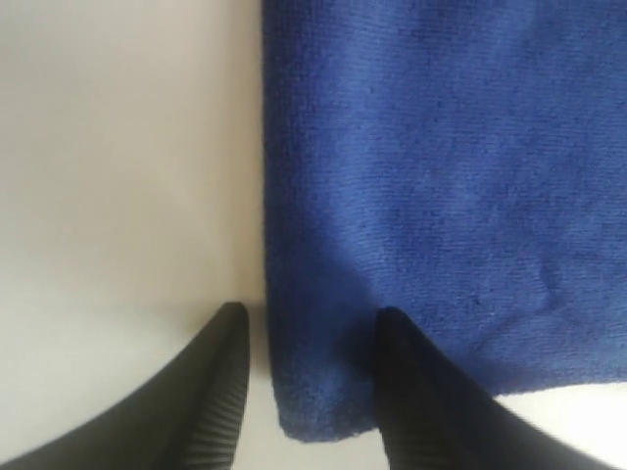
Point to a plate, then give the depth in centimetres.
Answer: I don't see a plate.
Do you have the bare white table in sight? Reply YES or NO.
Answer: YES.
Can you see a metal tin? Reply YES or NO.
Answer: NO.
